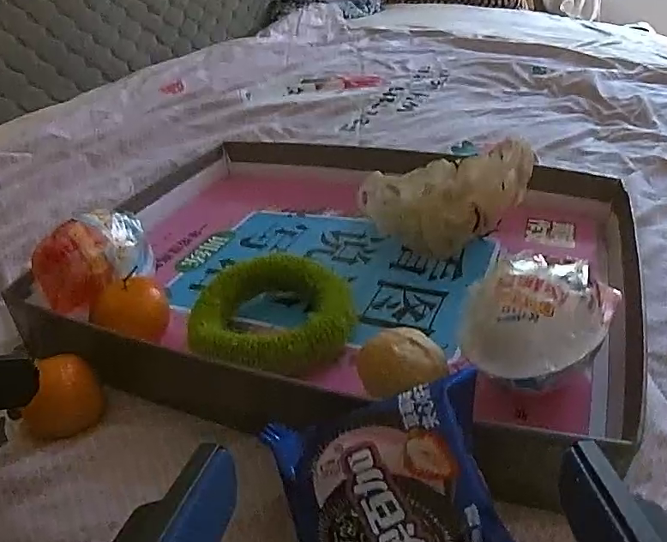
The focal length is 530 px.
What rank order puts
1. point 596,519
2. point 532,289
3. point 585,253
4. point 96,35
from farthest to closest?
point 96,35 > point 585,253 > point 532,289 > point 596,519

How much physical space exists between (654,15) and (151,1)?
2.429 meters

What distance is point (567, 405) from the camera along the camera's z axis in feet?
0.604

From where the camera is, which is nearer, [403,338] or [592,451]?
[592,451]

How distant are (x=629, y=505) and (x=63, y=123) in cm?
70.7

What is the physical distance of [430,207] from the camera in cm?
27.2

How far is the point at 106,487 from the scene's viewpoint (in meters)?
0.173

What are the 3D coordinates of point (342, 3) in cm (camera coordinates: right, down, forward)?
(0.6, -76.9, 138.0)

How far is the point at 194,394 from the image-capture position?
19.9 centimetres

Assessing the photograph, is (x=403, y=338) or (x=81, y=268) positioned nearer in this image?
(x=403, y=338)

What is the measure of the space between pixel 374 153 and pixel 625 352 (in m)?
0.236

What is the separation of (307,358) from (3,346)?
193 mm

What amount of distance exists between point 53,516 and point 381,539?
5.00 inches

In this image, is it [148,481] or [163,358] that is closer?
[148,481]

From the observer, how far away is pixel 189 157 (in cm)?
45.4

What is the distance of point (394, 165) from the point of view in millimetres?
369

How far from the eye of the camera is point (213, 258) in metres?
0.316

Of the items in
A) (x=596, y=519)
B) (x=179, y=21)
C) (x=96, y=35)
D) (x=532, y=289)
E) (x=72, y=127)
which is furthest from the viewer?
(x=179, y=21)

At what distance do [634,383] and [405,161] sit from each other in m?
0.242

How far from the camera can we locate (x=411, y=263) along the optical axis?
28.8cm

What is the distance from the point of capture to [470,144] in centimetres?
45.1

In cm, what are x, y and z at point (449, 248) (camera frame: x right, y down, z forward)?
(6.2, -1.3, 27.9)

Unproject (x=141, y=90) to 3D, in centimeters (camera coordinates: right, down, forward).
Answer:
(-28.2, -26.1, 69.6)
